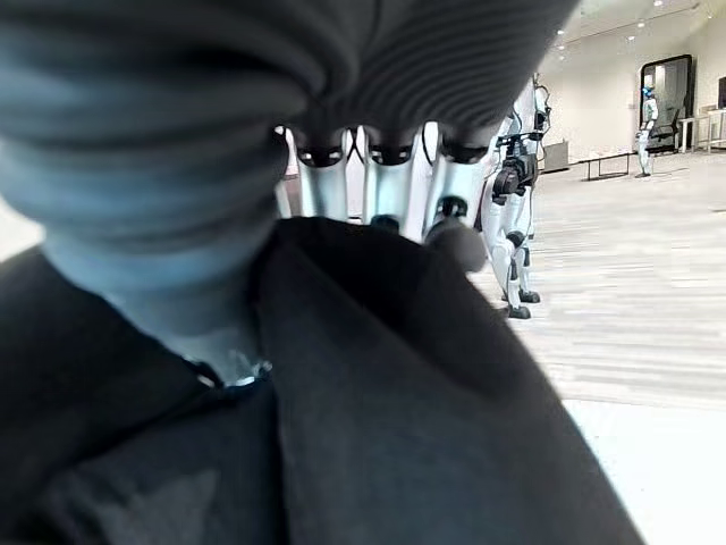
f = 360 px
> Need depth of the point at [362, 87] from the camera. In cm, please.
Roughly 8.1 centimetres from the viewpoint.
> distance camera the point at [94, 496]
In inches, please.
Depth: 2.8 inches.
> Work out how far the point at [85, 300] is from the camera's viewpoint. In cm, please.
7.4 centimetres from the camera.
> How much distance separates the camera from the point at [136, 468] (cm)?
Roughly 7.2 centimetres from the viewpoint.
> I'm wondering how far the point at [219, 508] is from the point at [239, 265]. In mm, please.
Straight line: 48 millimetres.
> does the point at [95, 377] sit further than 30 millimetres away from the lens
yep
